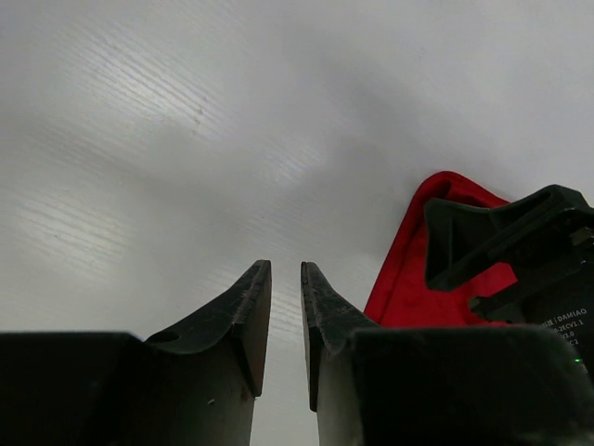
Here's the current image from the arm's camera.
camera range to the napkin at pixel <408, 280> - 0.333 m
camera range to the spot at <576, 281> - 0.185 m
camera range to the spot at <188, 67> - 0.235 m
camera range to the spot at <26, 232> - 0.227 m
